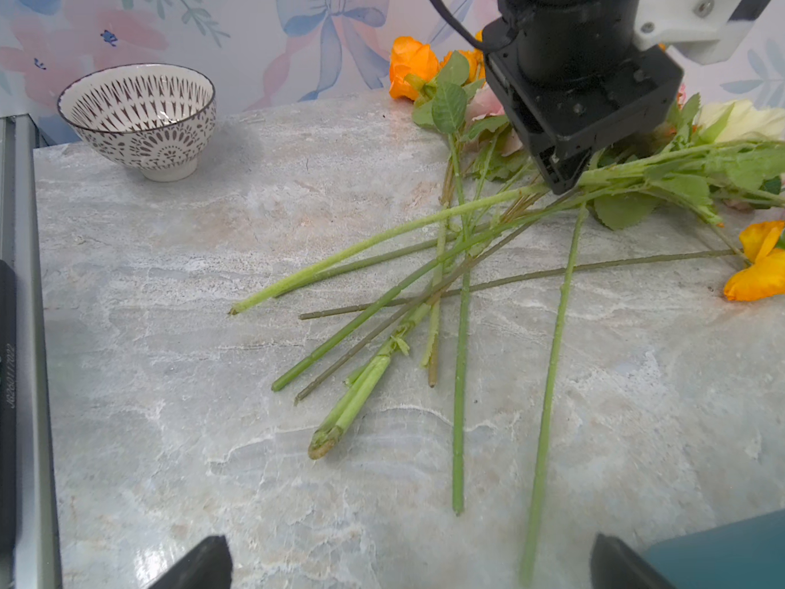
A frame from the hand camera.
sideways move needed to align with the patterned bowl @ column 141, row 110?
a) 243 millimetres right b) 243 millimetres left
b) 243 millimetres left

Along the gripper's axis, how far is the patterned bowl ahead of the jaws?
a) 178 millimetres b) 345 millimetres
b) 345 millimetres

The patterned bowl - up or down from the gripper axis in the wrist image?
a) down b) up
b) up

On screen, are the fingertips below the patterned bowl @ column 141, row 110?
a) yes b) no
a) yes

